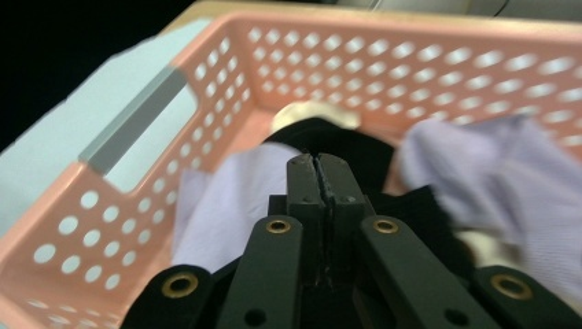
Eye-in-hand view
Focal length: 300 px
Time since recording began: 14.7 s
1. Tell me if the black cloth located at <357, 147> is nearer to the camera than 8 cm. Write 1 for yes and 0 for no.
0
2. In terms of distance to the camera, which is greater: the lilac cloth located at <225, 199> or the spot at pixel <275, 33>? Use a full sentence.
Measured from the camera, the farther of the lilac cloth located at <225, 199> and the spot at pixel <275, 33> is the spot at pixel <275, 33>.
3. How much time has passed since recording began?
14.7 s
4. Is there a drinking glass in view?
No, there isn't.
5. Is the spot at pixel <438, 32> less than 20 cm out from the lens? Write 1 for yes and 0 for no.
1
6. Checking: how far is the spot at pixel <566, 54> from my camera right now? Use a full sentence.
Relative to the camera, the spot at pixel <566, 54> sits at a depth of 14.5 cm.
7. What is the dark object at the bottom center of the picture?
It is the robot's gripper, with two jaws that meet near the middle.
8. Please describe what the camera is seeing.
A dark two-jawed gripper reaches over a pink plastic basket with rows of round holes in its sides. Inside the basket are pieces of lilac, black and cream fabric. The basket rests near a pale surface, and the upper left corner of the view is very dark.
